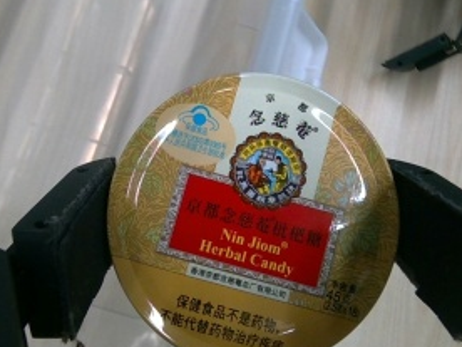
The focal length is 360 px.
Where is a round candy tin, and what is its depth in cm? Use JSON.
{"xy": [253, 213], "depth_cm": 8.1}
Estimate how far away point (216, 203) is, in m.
0.08
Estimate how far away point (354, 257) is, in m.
0.08
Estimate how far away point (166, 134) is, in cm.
8.1
